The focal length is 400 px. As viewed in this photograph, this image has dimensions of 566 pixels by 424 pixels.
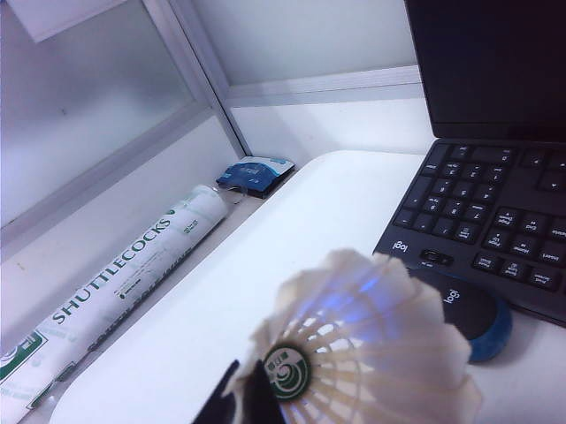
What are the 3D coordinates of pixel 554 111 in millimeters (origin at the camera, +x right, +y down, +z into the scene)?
(186, -69, 282)

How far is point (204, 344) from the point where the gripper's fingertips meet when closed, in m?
0.32

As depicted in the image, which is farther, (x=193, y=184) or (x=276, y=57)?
(x=193, y=184)

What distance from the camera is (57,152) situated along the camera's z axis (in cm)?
57.6

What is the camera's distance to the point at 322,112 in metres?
0.58

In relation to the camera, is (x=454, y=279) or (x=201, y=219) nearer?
(x=454, y=279)

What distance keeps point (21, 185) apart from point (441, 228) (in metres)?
0.54

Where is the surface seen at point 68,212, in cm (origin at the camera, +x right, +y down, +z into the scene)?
(-32.0, 0.2, 58.9)

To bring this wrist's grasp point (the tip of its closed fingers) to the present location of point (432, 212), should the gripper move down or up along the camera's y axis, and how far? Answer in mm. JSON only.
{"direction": "up", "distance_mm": 36}

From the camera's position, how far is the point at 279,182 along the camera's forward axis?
69.8 cm

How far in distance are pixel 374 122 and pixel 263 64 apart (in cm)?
20.4

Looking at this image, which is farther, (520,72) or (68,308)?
(68,308)

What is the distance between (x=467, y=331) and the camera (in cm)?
25.9

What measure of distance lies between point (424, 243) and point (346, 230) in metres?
0.12

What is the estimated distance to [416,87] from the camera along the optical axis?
0.45 m

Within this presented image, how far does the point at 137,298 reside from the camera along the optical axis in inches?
21.91

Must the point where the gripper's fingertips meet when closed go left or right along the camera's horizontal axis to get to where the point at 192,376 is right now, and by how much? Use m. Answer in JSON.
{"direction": "left", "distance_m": 0.077}

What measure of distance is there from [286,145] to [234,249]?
10.18 inches

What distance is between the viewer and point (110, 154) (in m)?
0.63

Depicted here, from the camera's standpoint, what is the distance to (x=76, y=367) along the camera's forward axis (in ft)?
1.65

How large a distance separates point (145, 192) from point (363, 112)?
14.68 inches

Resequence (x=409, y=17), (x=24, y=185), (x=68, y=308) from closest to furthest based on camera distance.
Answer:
(x=409, y=17), (x=68, y=308), (x=24, y=185)

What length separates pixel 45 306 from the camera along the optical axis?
1.910ft

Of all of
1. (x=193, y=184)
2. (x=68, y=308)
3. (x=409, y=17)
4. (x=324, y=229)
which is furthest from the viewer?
(x=193, y=184)

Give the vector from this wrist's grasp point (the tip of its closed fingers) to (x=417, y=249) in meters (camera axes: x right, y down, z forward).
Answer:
(0.120, -0.004, 0.249)

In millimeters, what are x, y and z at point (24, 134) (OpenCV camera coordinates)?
(-355, -103, 544)

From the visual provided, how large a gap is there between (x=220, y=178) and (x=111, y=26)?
0.29m
